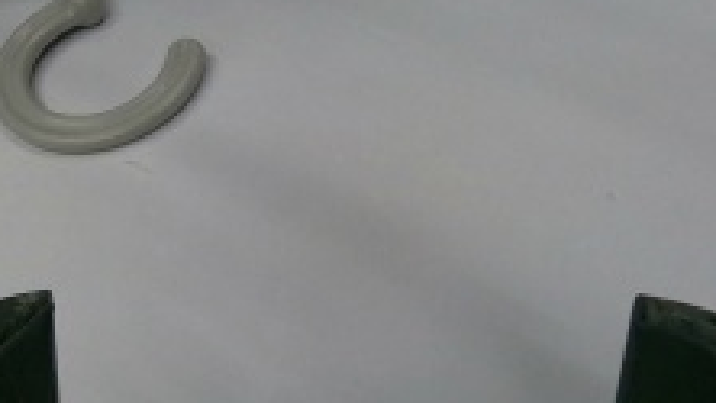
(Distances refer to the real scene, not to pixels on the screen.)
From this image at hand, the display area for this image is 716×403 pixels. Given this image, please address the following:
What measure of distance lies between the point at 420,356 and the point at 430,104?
0.076m

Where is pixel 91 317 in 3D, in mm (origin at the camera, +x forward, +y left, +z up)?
(157, 63, -27)

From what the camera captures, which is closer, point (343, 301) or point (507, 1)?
point (343, 301)

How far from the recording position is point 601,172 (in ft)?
0.601

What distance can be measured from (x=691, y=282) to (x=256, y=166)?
0.347ft

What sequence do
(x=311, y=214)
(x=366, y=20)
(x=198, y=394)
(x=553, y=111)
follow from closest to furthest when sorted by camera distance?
(x=198, y=394) < (x=311, y=214) < (x=553, y=111) < (x=366, y=20)

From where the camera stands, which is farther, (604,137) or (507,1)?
(507,1)

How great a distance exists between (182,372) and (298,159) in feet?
0.216

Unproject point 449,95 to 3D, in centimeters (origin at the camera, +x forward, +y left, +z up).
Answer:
(20.1, -2.4, 2.9)

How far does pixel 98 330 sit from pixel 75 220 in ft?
0.113

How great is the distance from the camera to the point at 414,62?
0.686 ft

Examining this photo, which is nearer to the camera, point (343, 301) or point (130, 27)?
point (343, 301)

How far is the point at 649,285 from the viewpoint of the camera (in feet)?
0.533

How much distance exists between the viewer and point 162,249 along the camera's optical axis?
0.169m

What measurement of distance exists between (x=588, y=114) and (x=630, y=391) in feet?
0.374

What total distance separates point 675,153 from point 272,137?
0.334ft

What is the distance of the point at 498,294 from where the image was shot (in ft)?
0.527

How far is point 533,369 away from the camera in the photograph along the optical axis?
0.489 feet

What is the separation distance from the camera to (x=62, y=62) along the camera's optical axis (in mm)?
213

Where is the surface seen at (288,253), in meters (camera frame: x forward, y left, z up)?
(0.168, 0.017, -0.012)

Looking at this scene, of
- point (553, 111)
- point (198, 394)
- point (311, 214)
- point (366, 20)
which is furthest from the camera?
point (366, 20)

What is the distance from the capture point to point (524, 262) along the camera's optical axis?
0.545 ft

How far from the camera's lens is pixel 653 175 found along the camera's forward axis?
7.19 inches
